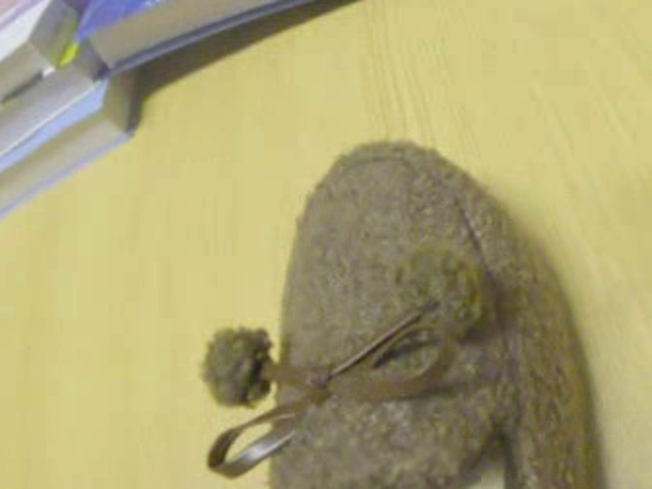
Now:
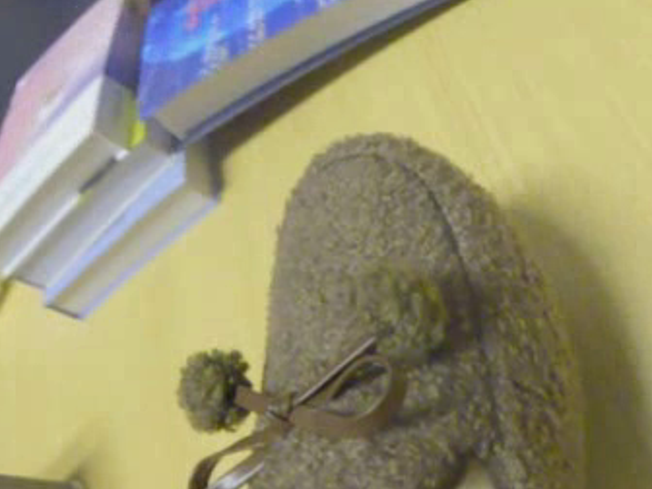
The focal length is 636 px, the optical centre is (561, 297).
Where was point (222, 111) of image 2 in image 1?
[155, 46]
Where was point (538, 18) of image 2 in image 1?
[485, 4]
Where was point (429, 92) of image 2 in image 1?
[360, 59]
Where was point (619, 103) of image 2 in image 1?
[540, 96]
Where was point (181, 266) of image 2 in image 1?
[80, 195]
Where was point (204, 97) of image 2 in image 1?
[141, 30]
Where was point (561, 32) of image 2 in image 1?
[503, 20]
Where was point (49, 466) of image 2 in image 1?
out of view
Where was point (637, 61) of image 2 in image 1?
[570, 58]
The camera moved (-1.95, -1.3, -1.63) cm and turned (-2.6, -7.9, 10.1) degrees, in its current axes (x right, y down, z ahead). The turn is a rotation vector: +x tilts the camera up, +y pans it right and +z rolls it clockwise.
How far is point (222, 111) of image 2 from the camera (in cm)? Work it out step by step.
Match in image 1: (155, 46)
Lens distortion: too large to triangulate
Depth ≈ 34.6 cm
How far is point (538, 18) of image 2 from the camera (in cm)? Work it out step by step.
Match in image 1: (485, 4)
Lens distortion: too large to triangulate
Depth ≈ 33.5 cm
